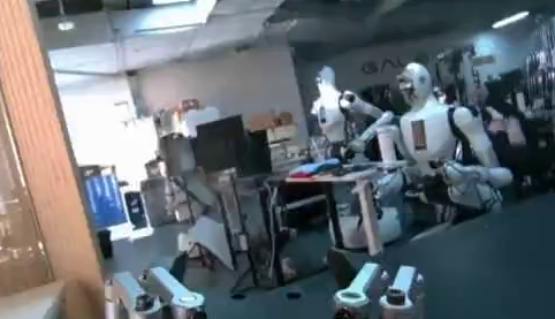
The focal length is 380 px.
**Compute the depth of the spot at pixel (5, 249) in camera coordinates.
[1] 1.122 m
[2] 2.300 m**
[1] 1.122 m

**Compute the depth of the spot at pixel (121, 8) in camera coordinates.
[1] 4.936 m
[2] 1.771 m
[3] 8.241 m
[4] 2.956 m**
[1] 4.936 m

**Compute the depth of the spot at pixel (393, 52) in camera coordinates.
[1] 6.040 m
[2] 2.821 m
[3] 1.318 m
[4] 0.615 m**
[1] 6.040 m

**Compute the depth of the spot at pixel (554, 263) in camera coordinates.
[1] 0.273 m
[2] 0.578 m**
[2] 0.578 m

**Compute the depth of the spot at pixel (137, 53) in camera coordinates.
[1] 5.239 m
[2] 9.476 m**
[1] 5.239 m

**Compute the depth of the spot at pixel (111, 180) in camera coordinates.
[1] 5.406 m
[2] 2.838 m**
[1] 5.406 m

